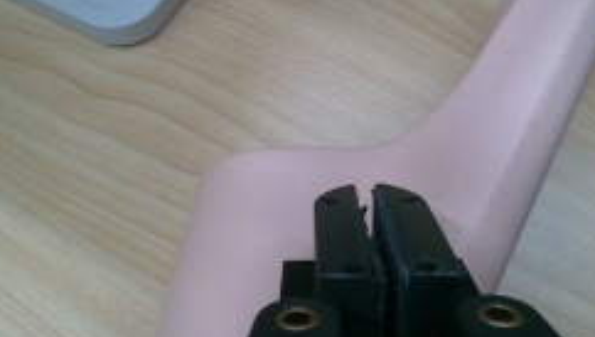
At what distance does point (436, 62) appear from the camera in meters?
0.25

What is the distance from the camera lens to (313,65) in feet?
0.82

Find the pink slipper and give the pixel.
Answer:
[433,178]

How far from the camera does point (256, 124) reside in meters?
0.24

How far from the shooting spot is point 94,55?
0.830 ft

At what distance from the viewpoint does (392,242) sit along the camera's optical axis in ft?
0.28

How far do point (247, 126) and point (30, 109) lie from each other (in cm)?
9.7

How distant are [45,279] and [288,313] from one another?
0.569 ft

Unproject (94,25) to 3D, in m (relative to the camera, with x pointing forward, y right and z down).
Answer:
(0.245, -0.090, -0.063)

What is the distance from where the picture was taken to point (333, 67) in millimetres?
248

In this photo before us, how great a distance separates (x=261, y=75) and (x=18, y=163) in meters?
0.11

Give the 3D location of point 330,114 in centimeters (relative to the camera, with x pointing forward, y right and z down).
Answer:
(23.9, 1.5, -2.4)

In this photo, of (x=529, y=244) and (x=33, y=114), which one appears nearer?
(x=529, y=244)

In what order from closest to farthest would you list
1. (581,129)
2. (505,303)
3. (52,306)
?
(505,303), (52,306), (581,129)

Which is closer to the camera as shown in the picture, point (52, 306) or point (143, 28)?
point (52, 306)

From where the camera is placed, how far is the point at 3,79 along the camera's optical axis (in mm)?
249

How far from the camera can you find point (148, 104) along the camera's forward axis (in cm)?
24.2

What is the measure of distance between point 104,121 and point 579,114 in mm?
212
